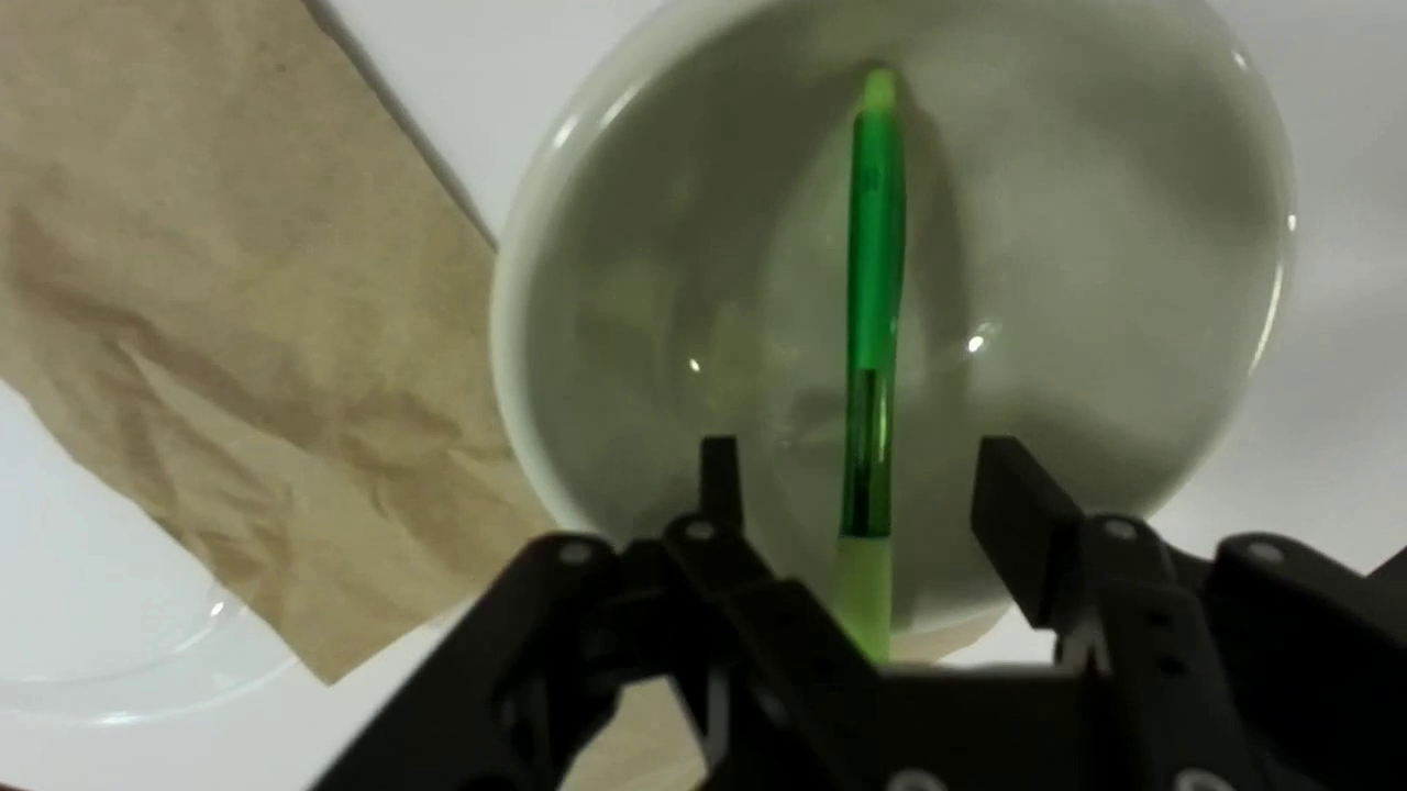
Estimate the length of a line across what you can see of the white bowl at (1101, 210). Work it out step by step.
Real size: about 12.7 cm
Edge pixels: (491, 314), (1273, 314)
Size in pixels = 1273 - 491 = 782 px
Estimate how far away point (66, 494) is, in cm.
21.1
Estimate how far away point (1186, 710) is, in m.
0.079
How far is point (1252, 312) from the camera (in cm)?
13.4
